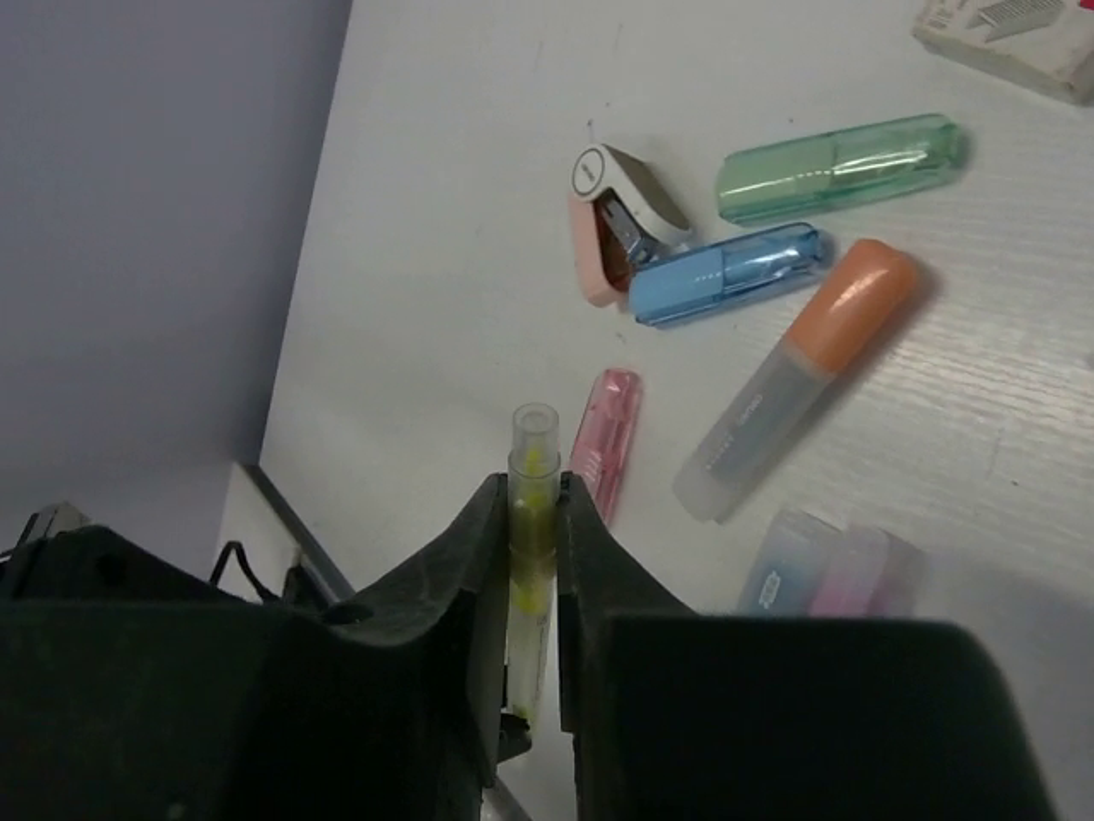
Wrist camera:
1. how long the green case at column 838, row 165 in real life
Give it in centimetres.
8.3
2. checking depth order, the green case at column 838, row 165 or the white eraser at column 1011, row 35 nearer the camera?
white eraser
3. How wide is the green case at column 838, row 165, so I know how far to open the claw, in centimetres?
2.6
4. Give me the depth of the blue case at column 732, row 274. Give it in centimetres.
25.4
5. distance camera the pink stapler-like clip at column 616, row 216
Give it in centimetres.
29.2
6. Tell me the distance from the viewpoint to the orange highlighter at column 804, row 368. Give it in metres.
0.225
